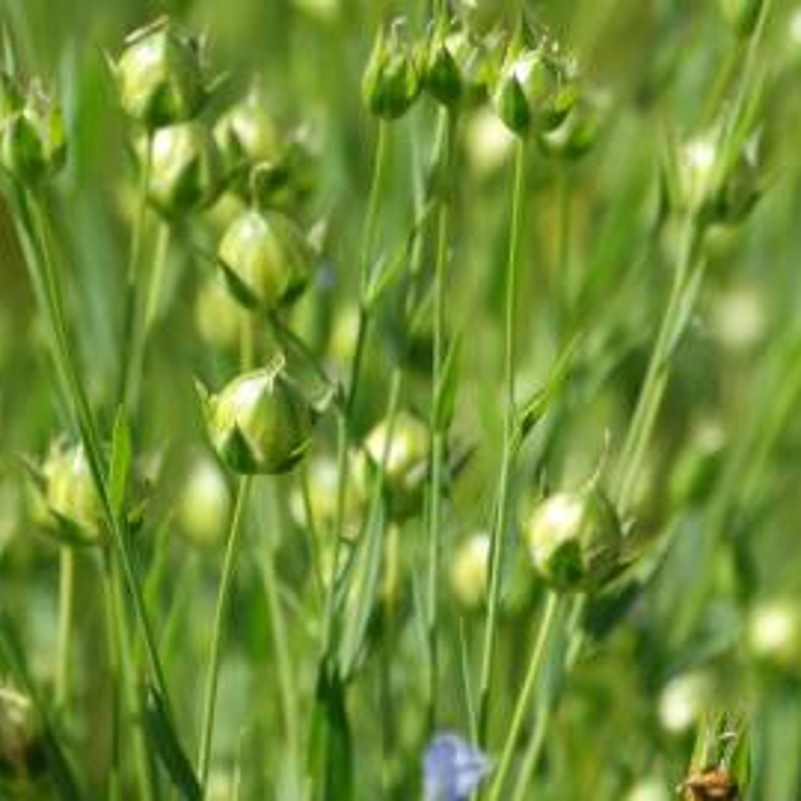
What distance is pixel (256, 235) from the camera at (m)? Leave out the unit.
0.282
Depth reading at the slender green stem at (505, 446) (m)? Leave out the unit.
0.273
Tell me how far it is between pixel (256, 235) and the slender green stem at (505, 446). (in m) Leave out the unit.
0.024
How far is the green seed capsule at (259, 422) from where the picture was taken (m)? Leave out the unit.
0.264
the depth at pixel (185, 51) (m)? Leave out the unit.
0.286
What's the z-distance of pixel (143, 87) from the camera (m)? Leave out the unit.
0.285
